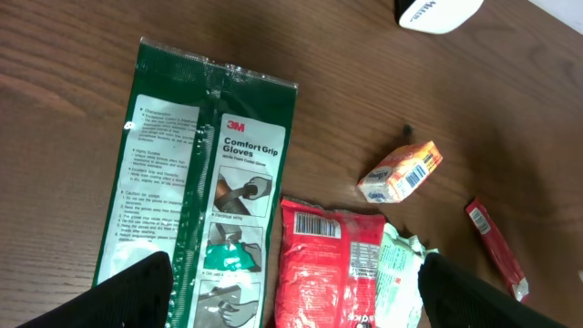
- Asked to hand over the right-hand one of the two as seen in the picture, which would you give, the green glove pack or the pale packet at <396, 274>?
- the pale packet
- If this image is rotated 90 degrees clockwise, would the green glove pack end up below or above the gripper?
- above
- If this shot were displayed unmirrored, unlike a selfie preview, is the pale packet at <396, 274> on the left or right of the red stick packet at <496, 251>?
- left
- Turn the image upside down: which of the green glove pack or the pale packet at <396, 274> would now appear lower?
- the green glove pack
